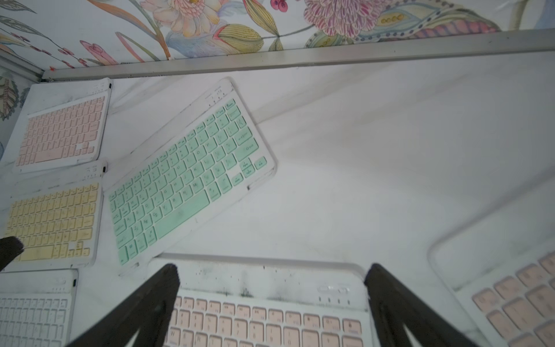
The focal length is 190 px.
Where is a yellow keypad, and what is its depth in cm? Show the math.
Location: (51, 221)
Opposite edges: (51, 193), (56, 258)
Apparent size = √((56 - 51)² + (258 - 193)²) = 65 px
True size ≈ 10.6 cm
Distance = focal length · true size / apparent size = 190 · 10.6 / 65 = 31.0 cm
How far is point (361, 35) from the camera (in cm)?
23.7
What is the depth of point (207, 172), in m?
0.244
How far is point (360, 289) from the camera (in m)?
0.171
